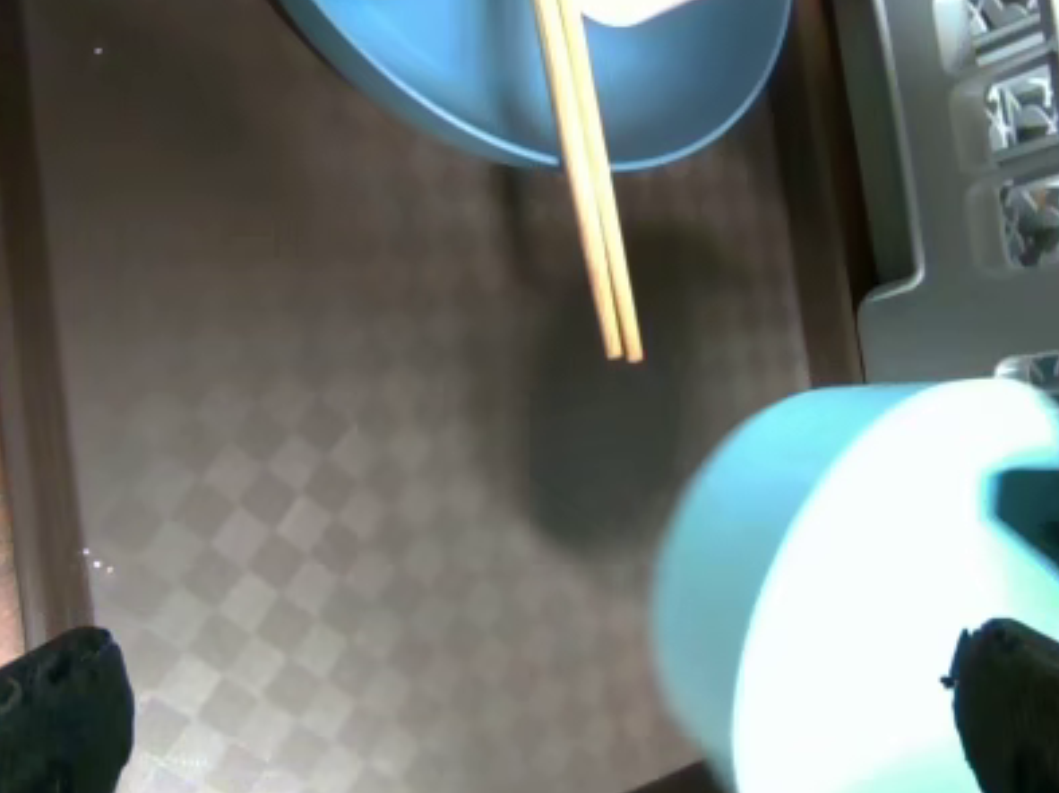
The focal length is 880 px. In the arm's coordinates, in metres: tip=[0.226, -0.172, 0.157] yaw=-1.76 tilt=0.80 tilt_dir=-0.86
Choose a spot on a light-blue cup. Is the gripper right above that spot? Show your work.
Light-blue cup: at (794, 506)
Going straight down, the gripper lands at: (198, 560)
Offset right in the image ≈ 0.086 m
Offset up in the image ≈ 0.017 m
Image right, in the arm's axes = (cos(yaw), sin(yaw)) = (cos(-1.76), sin(-1.76)) = (-0.188, -0.982)
Image up, in the arm's axes = (-sin(yaw), cos(yaw)) = (0.982, -0.188)
Move = offset right · image right + offset up · image up = 0.086 · (-0.188, -0.982) + 0.017 · (0.982, -0.188) = (0.001, -0.088) m
Goal = tip + move = (0.226, -0.172) + (0.001, -0.088) = (0.227, -0.260) m
Distance to move = √(0.001² + (-0.088)²) = 0.088 m
Lined up (within 0.02 m)? 0.088 ≥ 0.02, so no
